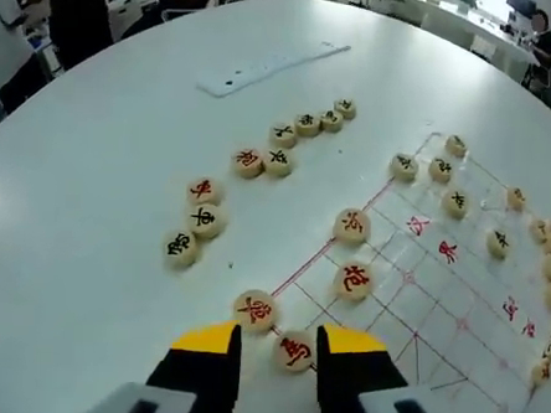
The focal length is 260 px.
distance camera to the white table seen at column 103, row 210	8 inches
the spot at pixel column 96, row 273 range from camera	7 inches
camera-to-white tabletop seen at column 77, row 210 distance	8 inches
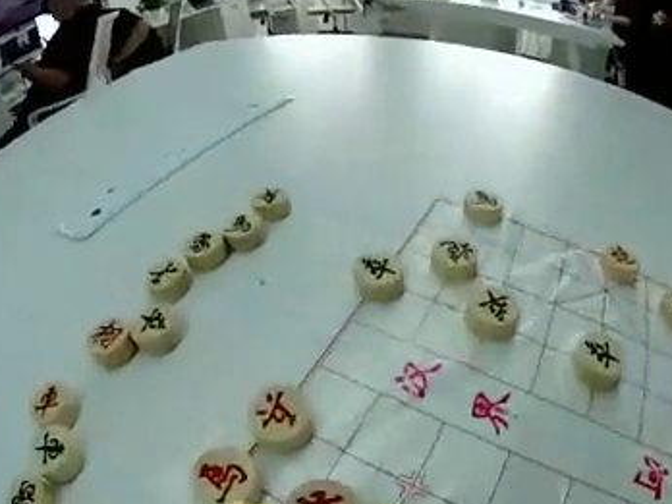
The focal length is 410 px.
distance camera to the board seen at column 570, row 460	5 inches
the spot at pixel column 555, row 408 range from camera	6 inches
camera-to-spot at pixel column 458, row 462 distance	6 inches
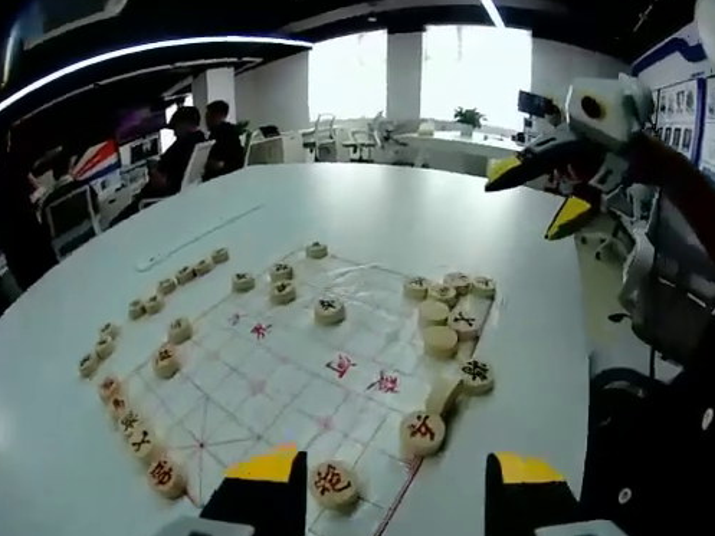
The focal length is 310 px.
distance camera to the printed paper chessboard seen at column 282, row 377	8 inches
the white round table seen at column 481, row 233 range from camera	16 inches
camera-to-spot at pixel column 163, row 345 distance	9 inches
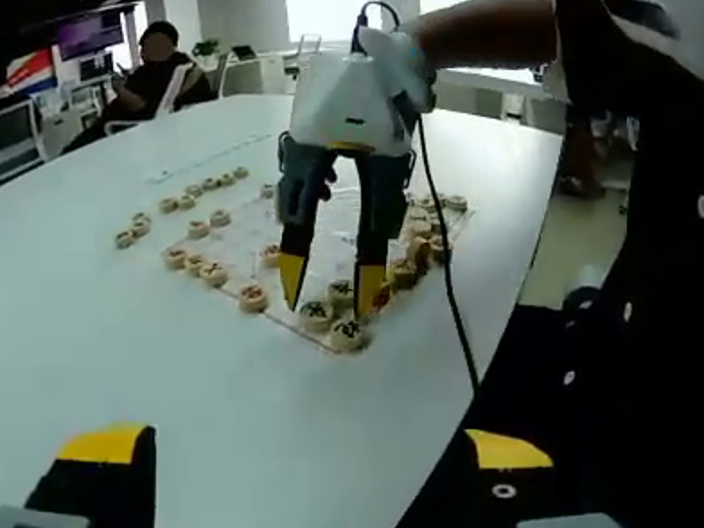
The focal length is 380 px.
distance camera to the white table seen at column 88, row 318	12 inches
the spot at pixel column 133, row 437 range from camera	3 inches
camera-to-spot at pixel column 85, row 137 distance	67 inches
